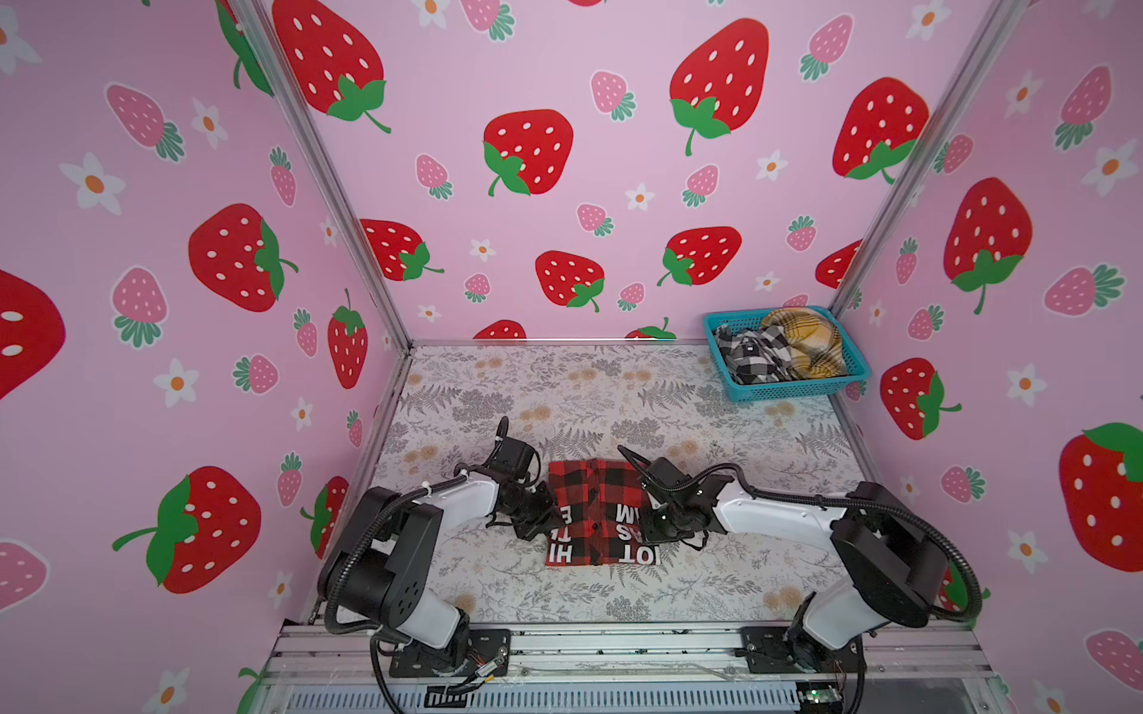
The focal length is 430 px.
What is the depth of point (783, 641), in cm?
75.8
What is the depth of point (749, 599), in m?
0.812
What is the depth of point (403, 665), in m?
0.739
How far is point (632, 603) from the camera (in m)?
0.809
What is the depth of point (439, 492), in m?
0.554
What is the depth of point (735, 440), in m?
1.034
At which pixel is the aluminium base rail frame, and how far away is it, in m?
(555, 667), 0.744 m
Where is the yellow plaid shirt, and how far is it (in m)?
(814, 345), 1.084 m
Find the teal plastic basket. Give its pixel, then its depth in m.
(857, 371), 1.063 m
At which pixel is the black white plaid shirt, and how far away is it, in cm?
(761, 355), 107.4 cm
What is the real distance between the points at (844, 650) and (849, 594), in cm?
32.5
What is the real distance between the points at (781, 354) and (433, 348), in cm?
93.4
